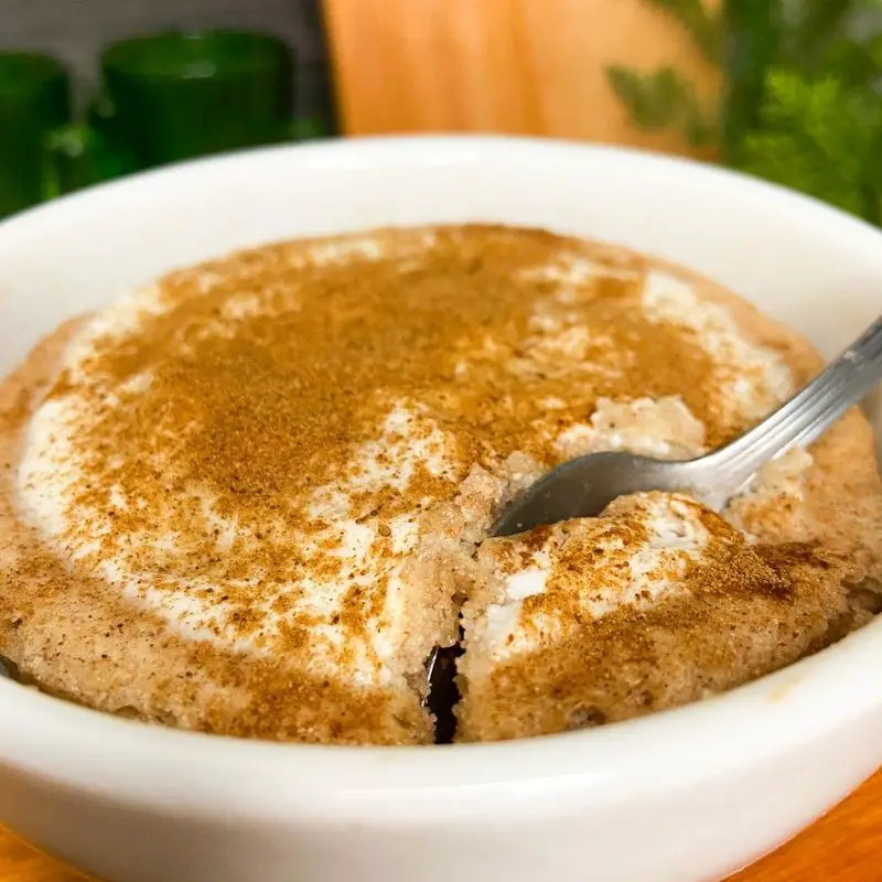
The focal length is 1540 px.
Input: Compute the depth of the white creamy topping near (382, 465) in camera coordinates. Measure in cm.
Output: 18.0cm
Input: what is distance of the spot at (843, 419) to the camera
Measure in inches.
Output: 7.5in
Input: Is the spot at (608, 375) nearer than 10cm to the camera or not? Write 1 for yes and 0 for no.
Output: 0
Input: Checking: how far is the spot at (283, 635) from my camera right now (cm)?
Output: 16.3cm
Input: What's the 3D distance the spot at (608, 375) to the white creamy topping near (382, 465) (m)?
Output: 0.033m
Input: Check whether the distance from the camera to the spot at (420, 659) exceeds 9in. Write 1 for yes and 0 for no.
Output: 0
